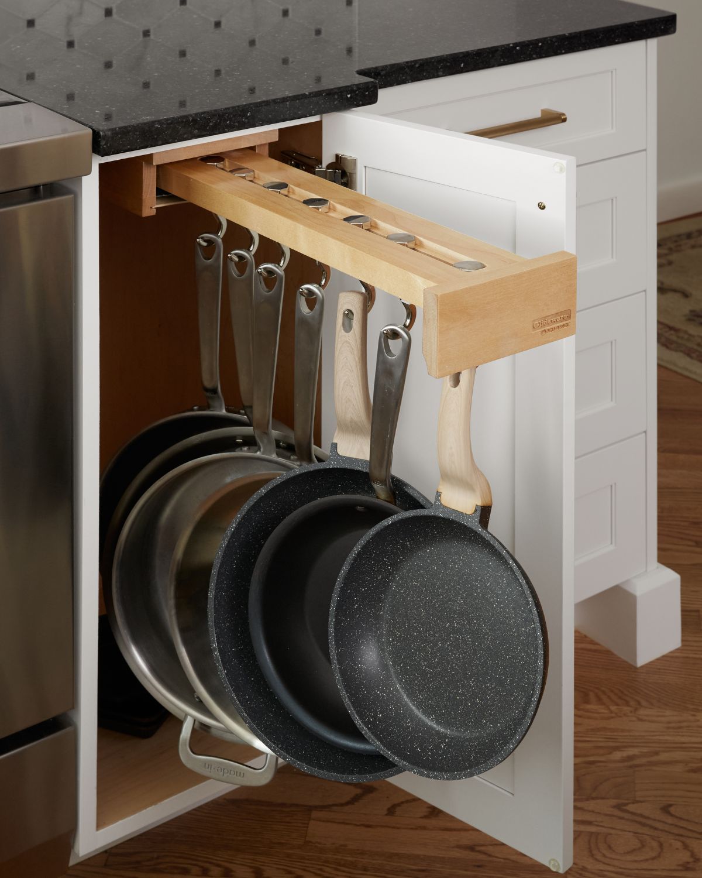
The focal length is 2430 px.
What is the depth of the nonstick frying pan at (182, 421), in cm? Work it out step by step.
Endpoints: (223, 249), (99, 562)
True span ≈ 38.5 cm
Span in the image = √((223 - 99)² + (562 - 249)²) = 337 px
Depth = focal length × true span / span in the image = 2430 × 38.5 / 337 = 277.6 cm
